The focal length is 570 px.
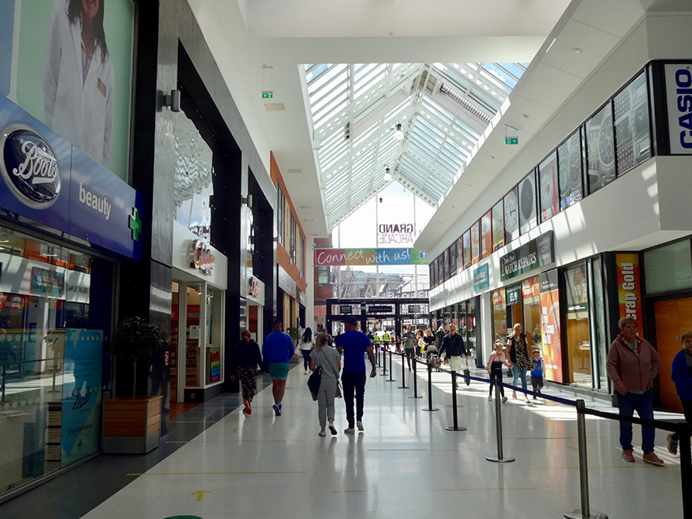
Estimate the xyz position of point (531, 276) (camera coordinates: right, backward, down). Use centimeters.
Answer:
(503, -1566, 48)

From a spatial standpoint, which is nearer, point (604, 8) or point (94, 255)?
point (94, 255)

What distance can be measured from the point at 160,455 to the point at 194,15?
7.13 meters

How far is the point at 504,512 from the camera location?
14.4ft

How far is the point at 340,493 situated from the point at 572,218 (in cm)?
937

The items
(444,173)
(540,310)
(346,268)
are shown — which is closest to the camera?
(540,310)

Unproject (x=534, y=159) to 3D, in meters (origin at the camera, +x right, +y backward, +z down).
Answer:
(4.90, -15.05, -2.58)

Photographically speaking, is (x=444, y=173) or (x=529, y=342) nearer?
(x=529, y=342)

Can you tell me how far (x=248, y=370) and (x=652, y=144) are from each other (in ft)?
25.1

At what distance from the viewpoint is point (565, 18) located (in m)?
9.40

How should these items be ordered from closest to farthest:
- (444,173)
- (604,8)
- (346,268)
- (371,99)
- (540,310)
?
(604,8) → (540,310) → (371,99) → (444,173) → (346,268)

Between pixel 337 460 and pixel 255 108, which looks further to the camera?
pixel 255 108

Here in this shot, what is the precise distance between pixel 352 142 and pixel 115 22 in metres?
18.3

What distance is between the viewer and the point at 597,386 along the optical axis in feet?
37.0

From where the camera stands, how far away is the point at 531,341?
1556cm

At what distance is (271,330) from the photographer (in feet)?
63.7

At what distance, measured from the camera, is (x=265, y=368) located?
10166 millimetres

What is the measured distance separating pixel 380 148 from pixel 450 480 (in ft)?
83.5

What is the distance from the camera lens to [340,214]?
145 ft

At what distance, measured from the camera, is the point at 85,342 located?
6175mm

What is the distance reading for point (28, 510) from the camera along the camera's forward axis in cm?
444

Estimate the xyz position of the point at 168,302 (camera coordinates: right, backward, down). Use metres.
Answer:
(-2.44, -7.87, 0.59)

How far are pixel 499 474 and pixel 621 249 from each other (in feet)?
21.2
